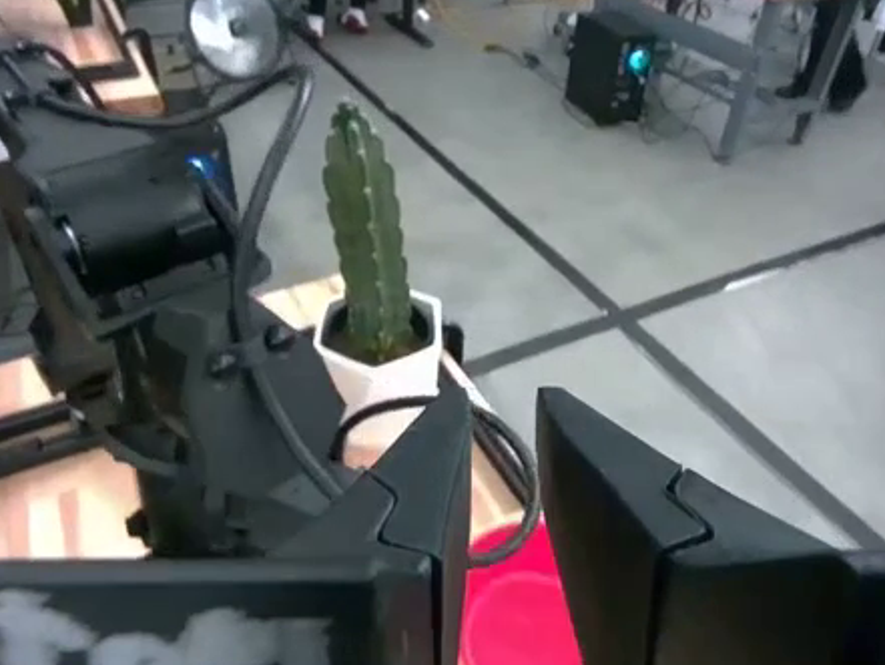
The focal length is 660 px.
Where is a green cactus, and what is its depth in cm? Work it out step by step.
Location: (380, 338)
Endpoints: (342, 103), (377, 364)
Apparent size = sqrt((377 - 342)^2 + (364 - 103)^2) = 263 px
Physical size ≈ 25.9 cm
Distance from the camera = focal length * physical size / apparent size = 660 * 25.9 / 263 = 65.0 cm
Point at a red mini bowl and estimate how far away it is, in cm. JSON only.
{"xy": [518, 629], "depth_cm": 42.3}
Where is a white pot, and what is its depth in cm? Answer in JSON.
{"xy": [370, 384], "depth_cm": 64.7}
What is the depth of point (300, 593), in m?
0.03
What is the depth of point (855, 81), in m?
3.86
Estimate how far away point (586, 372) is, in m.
2.11
